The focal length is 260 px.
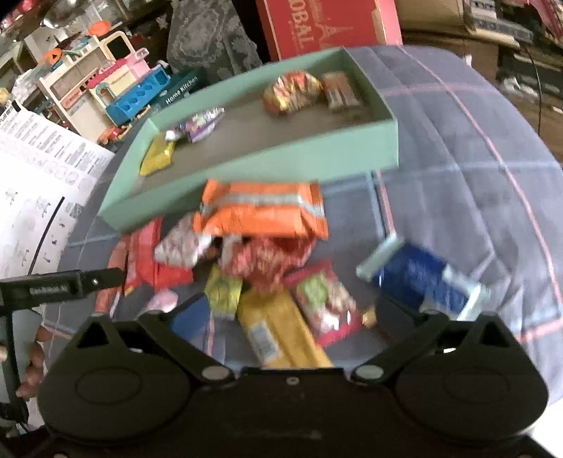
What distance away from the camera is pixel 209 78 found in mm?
986

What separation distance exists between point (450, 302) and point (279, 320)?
12.5 cm

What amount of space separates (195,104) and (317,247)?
358 millimetres

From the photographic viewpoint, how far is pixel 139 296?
0.854ft

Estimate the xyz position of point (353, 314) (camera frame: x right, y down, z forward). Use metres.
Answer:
(0.046, 0.060, 0.182)

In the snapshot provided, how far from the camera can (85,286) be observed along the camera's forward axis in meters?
0.167

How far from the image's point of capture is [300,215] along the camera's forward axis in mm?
221

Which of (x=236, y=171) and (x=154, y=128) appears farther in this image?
(x=154, y=128)

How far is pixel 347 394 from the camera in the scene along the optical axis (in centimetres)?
4.8

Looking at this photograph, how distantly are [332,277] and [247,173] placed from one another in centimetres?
13.1

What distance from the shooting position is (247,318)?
7.87 inches

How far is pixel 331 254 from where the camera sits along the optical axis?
222 millimetres

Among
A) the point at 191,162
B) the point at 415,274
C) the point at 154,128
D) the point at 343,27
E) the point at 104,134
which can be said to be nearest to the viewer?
the point at 415,274

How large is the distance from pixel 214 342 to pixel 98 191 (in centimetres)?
46.7

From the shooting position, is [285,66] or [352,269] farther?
[285,66]

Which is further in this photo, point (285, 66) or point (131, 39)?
point (131, 39)

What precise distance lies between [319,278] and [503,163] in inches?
9.51

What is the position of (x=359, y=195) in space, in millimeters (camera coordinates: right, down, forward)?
(66, -36, 246)

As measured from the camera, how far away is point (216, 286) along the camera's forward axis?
225mm

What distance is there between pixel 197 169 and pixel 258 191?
161mm

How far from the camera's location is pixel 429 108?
284 mm

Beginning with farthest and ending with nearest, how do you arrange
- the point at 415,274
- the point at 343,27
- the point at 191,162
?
1. the point at 343,27
2. the point at 191,162
3. the point at 415,274

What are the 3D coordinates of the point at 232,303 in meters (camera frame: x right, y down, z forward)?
(-0.050, 0.059, 0.211)
